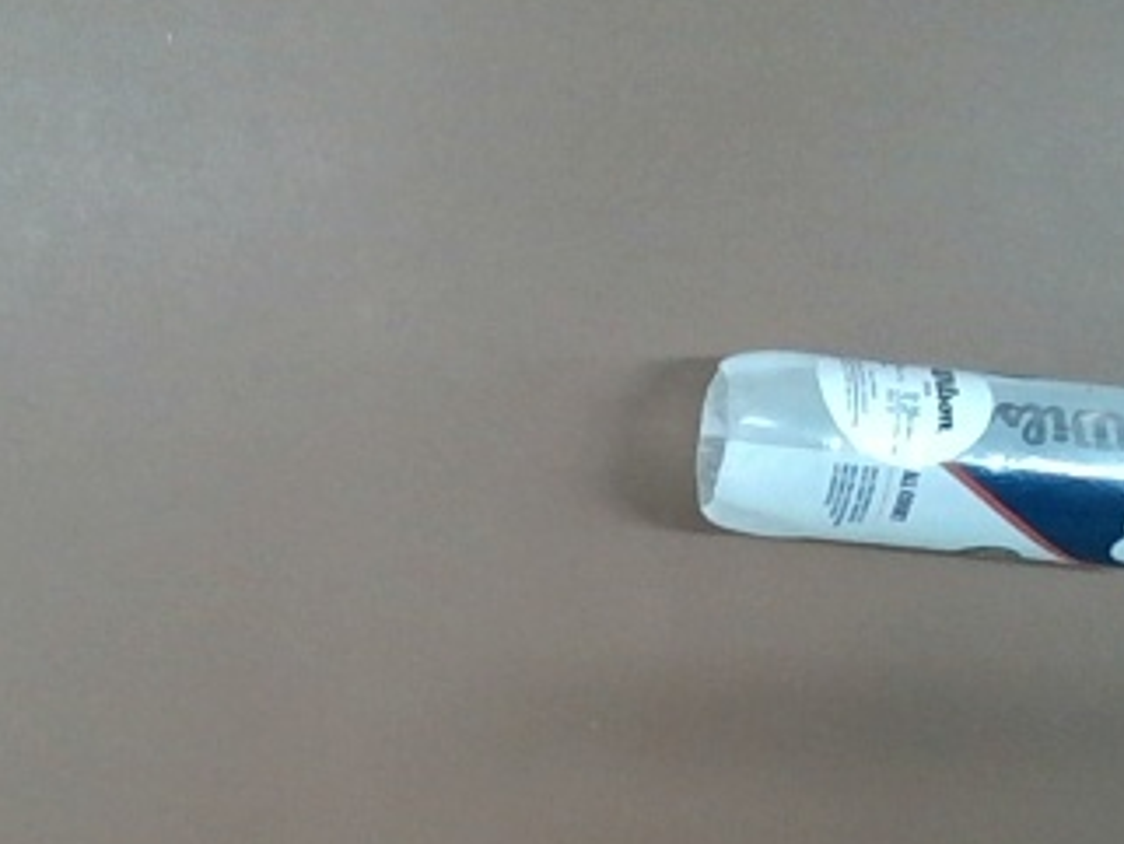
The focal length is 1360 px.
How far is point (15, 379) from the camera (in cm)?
59.6
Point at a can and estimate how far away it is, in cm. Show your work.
Pixel: (817, 443)
Endpoints: (977, 556), (994, 375)
Apparent size = sqrt((994 - 977)^2 + (556 - 375)^2) = 182 px
True size ≈ 7.2 cm
Depth = focal length * true size / apparent size = 1360 * 7.2 / 182 = 53.8 cm
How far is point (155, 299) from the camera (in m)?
0.587
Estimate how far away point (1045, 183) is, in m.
0.572
